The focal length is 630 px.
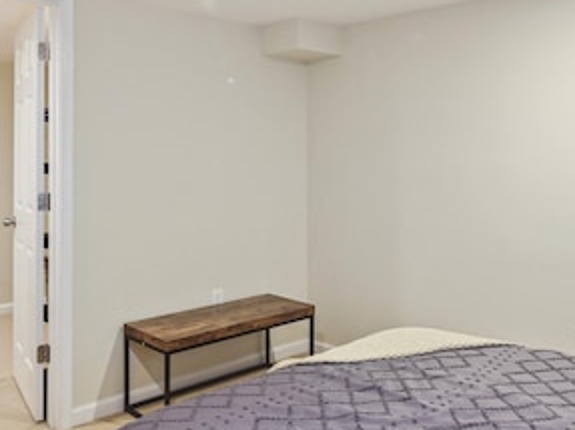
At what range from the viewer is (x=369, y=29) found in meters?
3.80

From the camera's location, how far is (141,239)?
3374 millimetres

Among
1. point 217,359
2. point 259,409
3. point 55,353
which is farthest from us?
point 217,359

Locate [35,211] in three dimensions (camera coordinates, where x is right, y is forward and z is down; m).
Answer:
(-1.28, 3.13, -0.02)

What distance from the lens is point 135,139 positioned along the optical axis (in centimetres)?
329

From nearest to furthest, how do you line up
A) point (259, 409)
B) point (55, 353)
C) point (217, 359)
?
point (259, 409)
point (55, 353)
point (217, 359)

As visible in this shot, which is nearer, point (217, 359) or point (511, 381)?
point (511, 381)

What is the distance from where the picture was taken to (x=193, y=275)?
3.64m

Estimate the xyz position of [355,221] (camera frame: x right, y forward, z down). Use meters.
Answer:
(0.42, 3.98, 0.03)

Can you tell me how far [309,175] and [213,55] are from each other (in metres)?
1.07

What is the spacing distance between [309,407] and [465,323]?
1.90 m

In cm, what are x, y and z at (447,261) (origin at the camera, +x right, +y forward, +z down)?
(88, 355, 25)

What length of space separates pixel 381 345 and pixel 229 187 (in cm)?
165

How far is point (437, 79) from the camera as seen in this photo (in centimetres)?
350

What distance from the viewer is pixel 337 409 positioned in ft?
5.98

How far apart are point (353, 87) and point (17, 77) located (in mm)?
2019

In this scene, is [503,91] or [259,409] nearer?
[259,409]

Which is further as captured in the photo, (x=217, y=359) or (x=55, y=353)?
(x=217, y=359)

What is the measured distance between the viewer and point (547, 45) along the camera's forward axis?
308 centimetres

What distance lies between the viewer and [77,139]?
3053 mm

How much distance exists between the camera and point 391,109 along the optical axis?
373 cm

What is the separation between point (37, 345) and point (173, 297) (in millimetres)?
759

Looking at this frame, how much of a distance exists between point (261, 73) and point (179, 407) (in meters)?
2.53
